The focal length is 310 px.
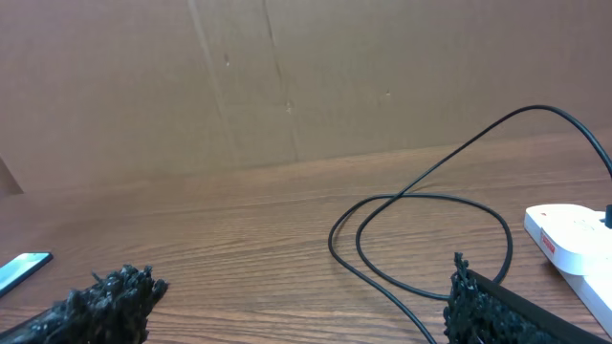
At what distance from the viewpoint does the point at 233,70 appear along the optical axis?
60.8 cm

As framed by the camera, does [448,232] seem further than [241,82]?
No

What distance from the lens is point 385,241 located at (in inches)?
15.01

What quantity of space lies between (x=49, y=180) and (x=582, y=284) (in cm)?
108.9

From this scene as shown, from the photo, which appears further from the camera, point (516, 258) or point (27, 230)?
point (27, 230)

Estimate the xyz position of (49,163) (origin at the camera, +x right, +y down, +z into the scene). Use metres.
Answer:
(-0.667, -0.018, 0.807)

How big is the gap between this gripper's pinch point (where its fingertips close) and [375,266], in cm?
27.4

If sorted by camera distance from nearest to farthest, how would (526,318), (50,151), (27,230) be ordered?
(526,318) → (27,230) → (50,151)

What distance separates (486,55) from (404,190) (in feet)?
0.894

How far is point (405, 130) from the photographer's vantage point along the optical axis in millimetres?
590

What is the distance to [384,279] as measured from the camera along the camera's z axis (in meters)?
0.327

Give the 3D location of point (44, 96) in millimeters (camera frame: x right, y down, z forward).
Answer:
(-607, -175, 720)

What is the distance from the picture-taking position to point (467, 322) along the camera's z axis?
0.086 metres

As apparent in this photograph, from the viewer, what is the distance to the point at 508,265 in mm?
308

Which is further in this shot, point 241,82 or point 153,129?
point 153,129

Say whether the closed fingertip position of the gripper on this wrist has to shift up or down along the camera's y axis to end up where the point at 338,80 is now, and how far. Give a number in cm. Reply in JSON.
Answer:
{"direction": "up", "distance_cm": 20.2}

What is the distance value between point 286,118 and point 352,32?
0.200 m

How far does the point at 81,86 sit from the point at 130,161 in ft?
0.639

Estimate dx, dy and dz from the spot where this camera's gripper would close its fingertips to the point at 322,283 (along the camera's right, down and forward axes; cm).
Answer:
(2.2, 8.9, 24.7)

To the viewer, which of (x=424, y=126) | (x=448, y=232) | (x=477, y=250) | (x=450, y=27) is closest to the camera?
(x=477, y=250)

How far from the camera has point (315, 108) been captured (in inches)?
23.91

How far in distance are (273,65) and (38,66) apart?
21.65 inches

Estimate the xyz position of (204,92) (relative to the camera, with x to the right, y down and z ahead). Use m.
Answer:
(-0.205, -0.162, 0.640)

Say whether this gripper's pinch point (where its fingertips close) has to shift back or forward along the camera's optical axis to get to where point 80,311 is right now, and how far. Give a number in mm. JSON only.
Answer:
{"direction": "back", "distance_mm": 29}

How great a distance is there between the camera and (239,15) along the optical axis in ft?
1.849

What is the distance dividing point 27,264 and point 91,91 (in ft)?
1.265

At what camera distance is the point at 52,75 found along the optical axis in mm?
694
